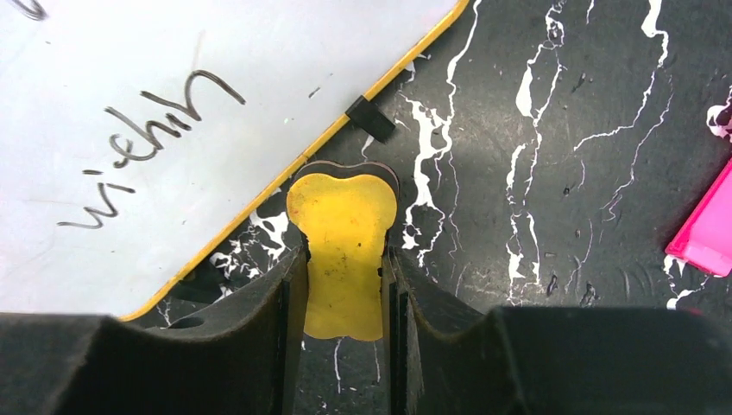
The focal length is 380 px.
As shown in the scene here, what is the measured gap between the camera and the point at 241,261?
256 millimetres

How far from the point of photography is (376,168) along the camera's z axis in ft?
0.418

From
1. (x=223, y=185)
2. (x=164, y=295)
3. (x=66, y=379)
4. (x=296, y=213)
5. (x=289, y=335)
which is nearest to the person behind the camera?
(x=66, y=379)

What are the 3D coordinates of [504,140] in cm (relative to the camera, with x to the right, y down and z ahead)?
(8.0, -4.1, 21.7)

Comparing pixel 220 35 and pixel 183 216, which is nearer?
pixel 220 35

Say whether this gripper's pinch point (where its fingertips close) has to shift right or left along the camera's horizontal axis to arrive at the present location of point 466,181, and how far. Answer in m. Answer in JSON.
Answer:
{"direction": "right", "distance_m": 0.068}

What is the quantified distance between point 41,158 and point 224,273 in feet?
0.438

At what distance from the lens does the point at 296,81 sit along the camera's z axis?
0.173 metres

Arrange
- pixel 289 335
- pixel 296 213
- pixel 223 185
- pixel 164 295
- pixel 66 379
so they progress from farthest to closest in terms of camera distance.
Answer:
pixel 164 295, pixel 223 185, pixel 296 213, pixel 289 335, pixel 66 379

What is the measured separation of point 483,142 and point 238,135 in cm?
13.6

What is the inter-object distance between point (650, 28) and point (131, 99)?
0.833 ft

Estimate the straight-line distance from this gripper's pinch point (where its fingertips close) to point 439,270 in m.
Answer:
0.102

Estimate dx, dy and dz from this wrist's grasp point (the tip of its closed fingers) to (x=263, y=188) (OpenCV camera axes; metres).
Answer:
(-0.051, -0.030, 0.066)

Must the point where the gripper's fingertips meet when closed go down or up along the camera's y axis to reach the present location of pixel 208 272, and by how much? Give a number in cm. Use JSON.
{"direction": "down", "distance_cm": 2.5}

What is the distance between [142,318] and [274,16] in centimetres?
24.2

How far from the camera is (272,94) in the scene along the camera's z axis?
17.3 centimetres

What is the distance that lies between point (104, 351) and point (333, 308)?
11.3 centimetres

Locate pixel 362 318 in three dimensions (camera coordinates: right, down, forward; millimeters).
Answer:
(-1, 41, 144)

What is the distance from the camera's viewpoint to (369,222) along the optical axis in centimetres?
12.5

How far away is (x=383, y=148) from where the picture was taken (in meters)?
0.229

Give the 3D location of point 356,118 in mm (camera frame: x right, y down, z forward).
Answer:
(-5, -48, 194)

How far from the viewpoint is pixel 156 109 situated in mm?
153

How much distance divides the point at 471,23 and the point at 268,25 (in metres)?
0.121

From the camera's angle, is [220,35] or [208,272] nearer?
[220,35]

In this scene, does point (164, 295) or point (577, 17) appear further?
point (164, 295)

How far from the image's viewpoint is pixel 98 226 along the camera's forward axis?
0.183 m

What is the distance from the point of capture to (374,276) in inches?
5.30
